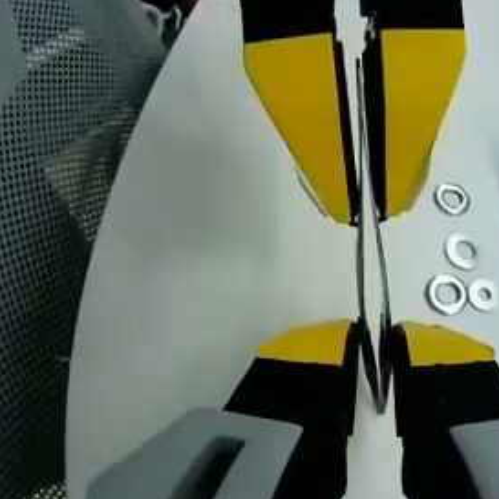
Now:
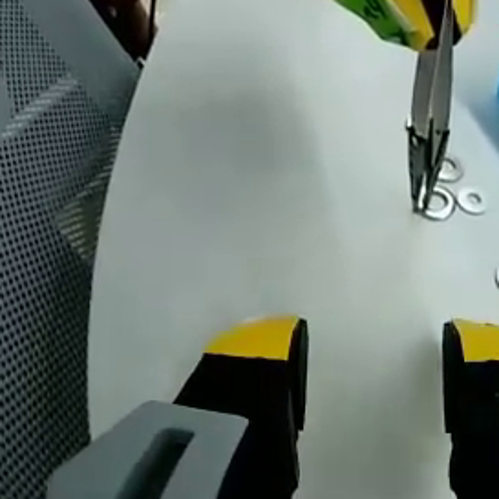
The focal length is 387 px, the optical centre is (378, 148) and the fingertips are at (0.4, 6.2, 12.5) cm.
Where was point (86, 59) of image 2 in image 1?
[112, 25]
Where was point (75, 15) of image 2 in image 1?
out of view
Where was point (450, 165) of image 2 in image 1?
[469, 251]
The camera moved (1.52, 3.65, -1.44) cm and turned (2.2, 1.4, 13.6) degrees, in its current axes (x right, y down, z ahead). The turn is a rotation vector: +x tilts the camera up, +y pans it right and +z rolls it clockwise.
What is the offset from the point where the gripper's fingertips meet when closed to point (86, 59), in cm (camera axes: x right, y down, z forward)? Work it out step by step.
In image 1: (112, 25)
Lens distortion: too large to triangulate
Depth ≈ 20.3 cm
Right of the camera ≈ -19.8 cm
Down from the camera ≈ -6.1 cm
Offset = (right, down, depth) - fingertips = (-19.8, -6.1, 20.3) - (0.4, 6.2, 12.5) = (-20.2, -12.3, 7.8) cm
Is that point where the fingertips would close? no
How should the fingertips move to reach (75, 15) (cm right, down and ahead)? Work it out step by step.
In image 1: out of view, so can't triangulate
Depth ≈ 18.9 cm
Right of the camera ≈ -20.3 cm
Down from the camera ≈ -9.0 cm
Offset = (right, down, depth) - fingertips = (-20.3, -9.0, 18.9) - (0.4, 6.2, 12.5) = (-20.7, -15.2, 6.4) cm
Is that point where the fingertips would close? no
